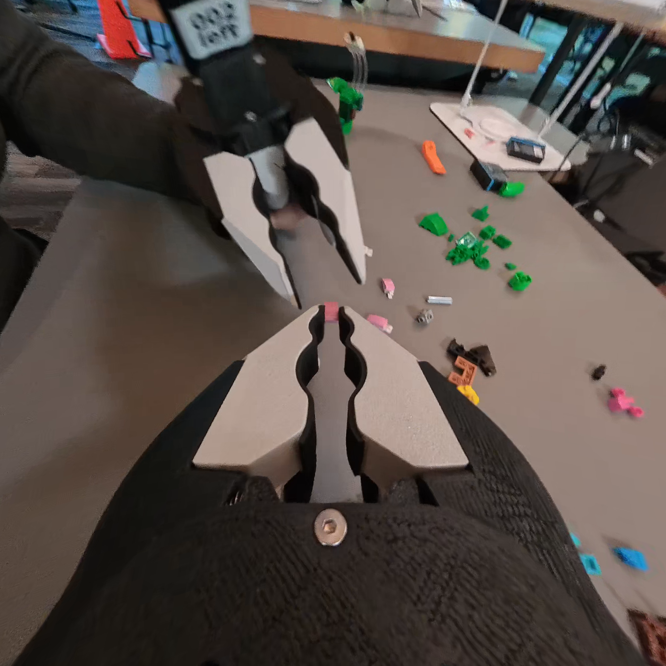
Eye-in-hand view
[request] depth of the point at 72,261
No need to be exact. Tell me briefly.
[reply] Estimated at 22 centimetres.
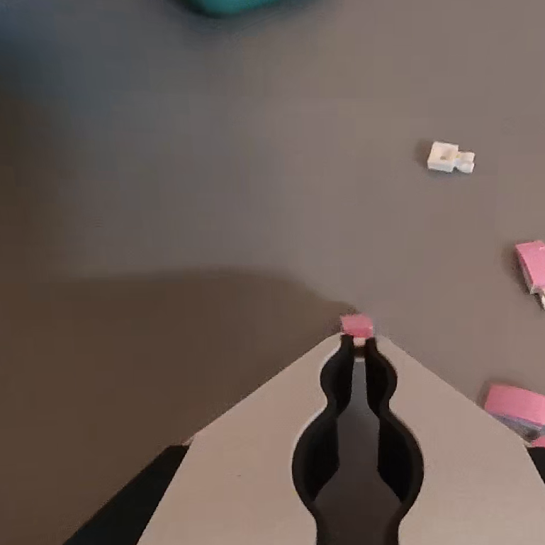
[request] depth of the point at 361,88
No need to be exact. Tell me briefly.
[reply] Estimated at 21 centimetres.
